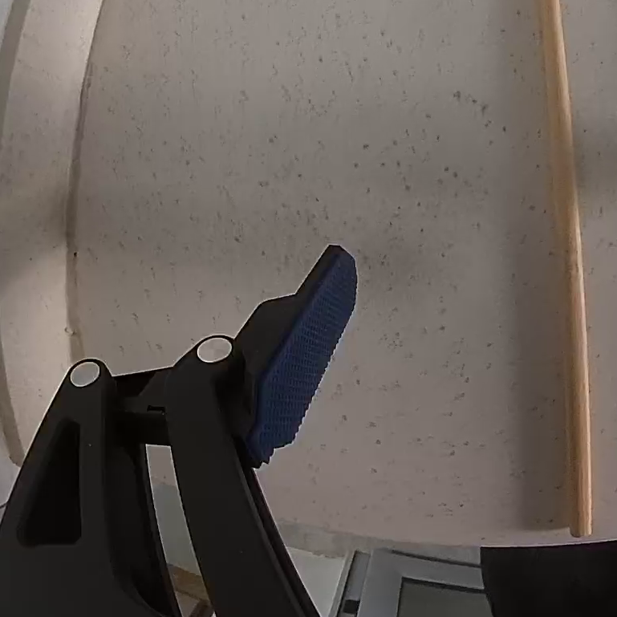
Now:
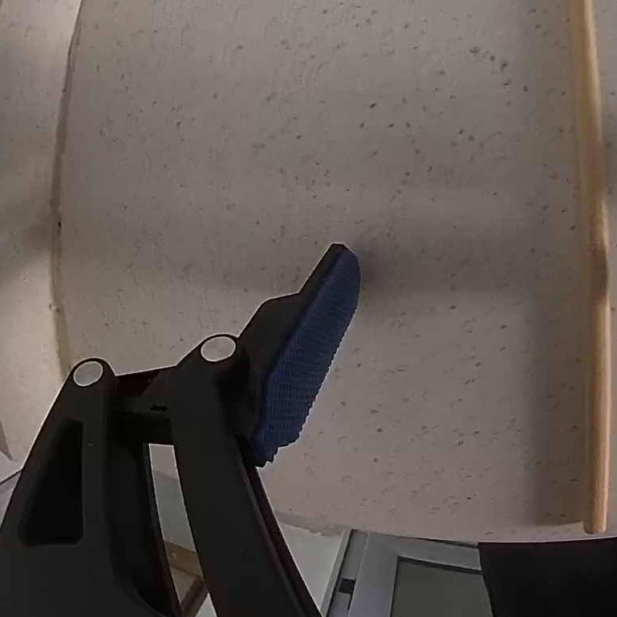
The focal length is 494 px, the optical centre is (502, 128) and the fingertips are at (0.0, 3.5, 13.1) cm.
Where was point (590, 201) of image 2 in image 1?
[564, 232]
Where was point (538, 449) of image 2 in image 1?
[522, 455]
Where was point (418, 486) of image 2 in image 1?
[413, 494]
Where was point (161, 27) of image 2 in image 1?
[169, 73]
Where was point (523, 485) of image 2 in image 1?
[511, 492]
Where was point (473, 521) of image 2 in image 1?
[466, 526]
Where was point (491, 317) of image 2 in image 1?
[478, 336]
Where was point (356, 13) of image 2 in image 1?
[349, 61]
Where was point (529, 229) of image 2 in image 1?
[510, 257]
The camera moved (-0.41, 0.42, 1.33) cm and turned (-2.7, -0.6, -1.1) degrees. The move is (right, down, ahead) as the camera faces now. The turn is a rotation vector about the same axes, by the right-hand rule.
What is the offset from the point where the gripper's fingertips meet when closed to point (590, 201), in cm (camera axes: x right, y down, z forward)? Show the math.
Match in image 1: (564, 232)
Lens distortion: small
Corrected for the turn = (564, 232) rotated by (2.7, 0.6, 1.1) degrees = (567, 209)
Disparity in x = 567 - 590 = -23 px
Pixels from centre = 567 - 502 = 65 px
Depth = (focal length * move right - pixels from centre * move ahead) / disparity = (494 * (-0.41) - 65 * 1.33) / (-23) = (-202.54 - 86.45) / (-23) = -288.99 / (-23) = 12.6 cm
Right of the camera = (x - centre x) * depth / focal length = (590 - 502) * 12.6 / 494 = 2.2 cm
Down from the camera = (y - centre y) * depth / focal length = (201 - 128) * 12.6 / 494 = 1.9 cm
Offset = (right, down, depth) - fingertips = (2.2, 1.9, 12.6) - (0.0, 3.5, 13.1) = (2.2, -1.6, -0.5) cm
Between the fingers? maybe
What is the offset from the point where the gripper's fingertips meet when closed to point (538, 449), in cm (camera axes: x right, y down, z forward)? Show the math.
Match in image 1: (522, 455)
Lens distortion: too large to triangulate
Depth: about 12.1 cm
Right of the camera: about 1.0 cm
Down from the camera: about 9.3 cm
Offset = (right, down, depth) - fingertips = (1.0, 9.3, 12.1) - (0.0, 3.5, 13.1) = (1.0, 5.8, -1.0) cm
Between the fingers? no
